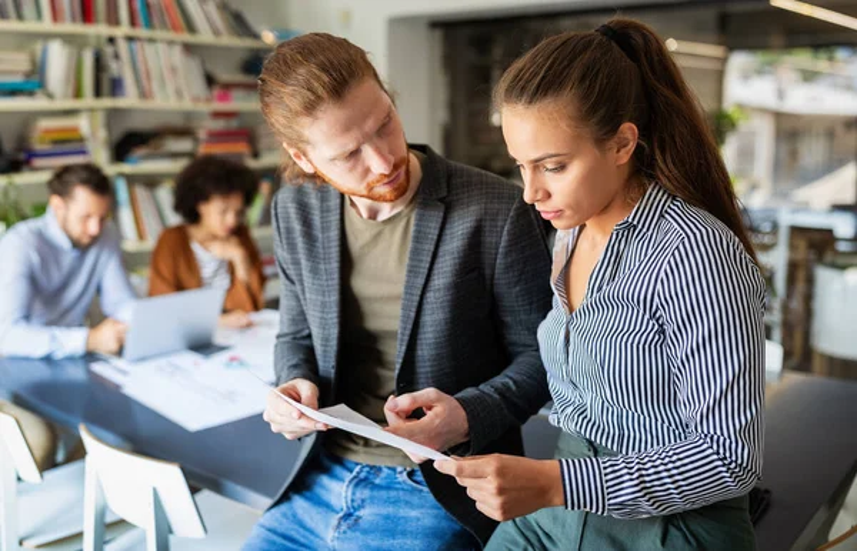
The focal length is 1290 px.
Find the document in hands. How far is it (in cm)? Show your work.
Position in the image: (362, 427)
Opposite edges: (274, 391), (447, 458)
Size in pixels = √((447 - 274)² + (458 - 391)²) = 186 px
Actual size ≈ 28.8 cm
Depth = focal length · actual size / size in pixels = 1290 · 28.8 / 186 = 199.7 cm
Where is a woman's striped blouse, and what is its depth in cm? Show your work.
Position in the image: (659, 364)
Opposite edges: (653, 513), (664, 190)
Size in pixels = √((664 - 653)² + (513 - 190)²) = 323 px
Actual size ≈ 47.5 cm
Depth = focal length · actual size / size in pixels = 1290 · 47.5 / 323 = 189.7 cm
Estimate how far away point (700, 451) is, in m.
1.860
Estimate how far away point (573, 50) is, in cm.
195.5
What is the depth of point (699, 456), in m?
1.860
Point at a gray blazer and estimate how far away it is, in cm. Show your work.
Position in the image: (437, 306)
Opposite edges: (286, 186), (534, 411)
Size in pixels = √((534 - 286)² + (411 - 186)²) = 335 px
Actual size ≈ 60.3 cm
Depth = focal length · actual size / size in pixels = 1290 · 60.3 / 335 = 232.2 cm
